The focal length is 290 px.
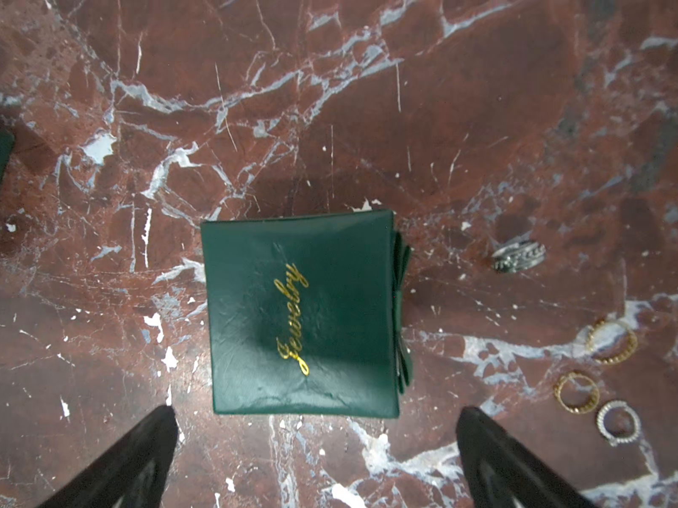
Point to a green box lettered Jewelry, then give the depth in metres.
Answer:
(299,312), 0.119 metres

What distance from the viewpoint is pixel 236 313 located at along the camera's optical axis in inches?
4.75

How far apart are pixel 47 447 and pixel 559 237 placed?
332 millimetres

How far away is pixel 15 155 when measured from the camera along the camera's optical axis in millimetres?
157

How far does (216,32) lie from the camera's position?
14.9 centimetres

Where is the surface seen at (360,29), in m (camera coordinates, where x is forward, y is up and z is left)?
(0.148, 0.107, -0.010)

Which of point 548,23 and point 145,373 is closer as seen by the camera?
point 548,23

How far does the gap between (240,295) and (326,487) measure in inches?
5.07

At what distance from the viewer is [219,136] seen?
0.154 m

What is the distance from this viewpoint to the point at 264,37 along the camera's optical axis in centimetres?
14.9

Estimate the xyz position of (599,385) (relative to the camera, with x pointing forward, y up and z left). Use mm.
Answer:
(161, -64, -133)

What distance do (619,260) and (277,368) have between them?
0.173 meters

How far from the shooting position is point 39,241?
0.530ft

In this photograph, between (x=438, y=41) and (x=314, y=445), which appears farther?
(x=314, y=445)

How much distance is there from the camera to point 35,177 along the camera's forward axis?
0.519 ft

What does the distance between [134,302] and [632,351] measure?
0.890ft

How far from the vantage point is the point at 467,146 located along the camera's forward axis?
0.152 m
